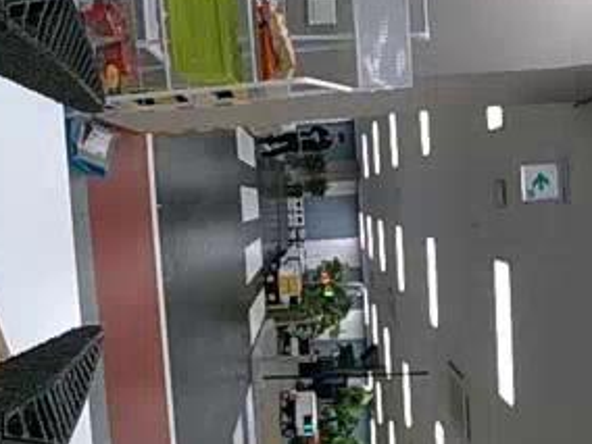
Operator: depth of the spot at pixel [301, 40]
(in m) Format: JSON
Robot: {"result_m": 1.97}
Operator: depth of the spot at pixel [169, 251]
(in m) Format: JSON
Robot: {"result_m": 3.33}
Operator: depth of the spot at pixel [515, 330]
(in m) Format: JSON
Robot: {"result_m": 3.87}
Operator: depth of the spot at pixel [11, 276]
(in m) Format: JSON
Robot: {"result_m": 0.39}
